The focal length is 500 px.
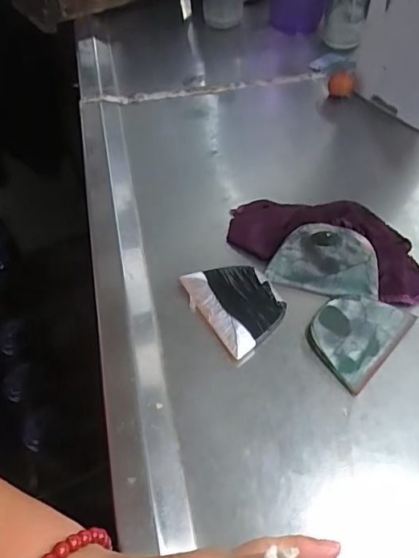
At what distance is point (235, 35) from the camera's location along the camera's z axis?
730mm

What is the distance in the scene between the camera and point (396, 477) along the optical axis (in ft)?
1.014

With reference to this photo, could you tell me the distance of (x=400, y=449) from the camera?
321 mm

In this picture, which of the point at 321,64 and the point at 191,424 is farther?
the point at 321,64

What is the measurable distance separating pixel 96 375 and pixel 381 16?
711mm

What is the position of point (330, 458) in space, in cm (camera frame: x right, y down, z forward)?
(7.7, 11.6, 31.4)

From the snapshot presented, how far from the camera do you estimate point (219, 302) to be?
382 mm

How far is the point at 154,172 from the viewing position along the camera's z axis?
63.2 centimetres

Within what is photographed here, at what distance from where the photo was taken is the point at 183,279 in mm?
403

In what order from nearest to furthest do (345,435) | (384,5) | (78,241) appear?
(345,435)
(384,5)
(78,241)

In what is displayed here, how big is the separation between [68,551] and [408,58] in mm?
530

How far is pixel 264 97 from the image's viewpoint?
60.2cm

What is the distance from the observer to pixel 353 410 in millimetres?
336

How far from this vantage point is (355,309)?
381 millimetres

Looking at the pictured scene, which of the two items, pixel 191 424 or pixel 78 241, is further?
pixel 78 241

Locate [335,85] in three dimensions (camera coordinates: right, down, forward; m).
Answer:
(0.142, -0.217, 0.578)

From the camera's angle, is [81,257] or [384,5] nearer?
[384,5]

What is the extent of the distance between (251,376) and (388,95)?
370mm

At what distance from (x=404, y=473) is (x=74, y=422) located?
675 mm

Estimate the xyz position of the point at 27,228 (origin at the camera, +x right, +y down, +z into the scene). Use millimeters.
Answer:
(-507, -138, 1384)

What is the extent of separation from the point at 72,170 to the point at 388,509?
112.1cm

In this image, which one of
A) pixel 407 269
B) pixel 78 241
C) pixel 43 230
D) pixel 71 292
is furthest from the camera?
pixel 43 230

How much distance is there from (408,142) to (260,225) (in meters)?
0.230
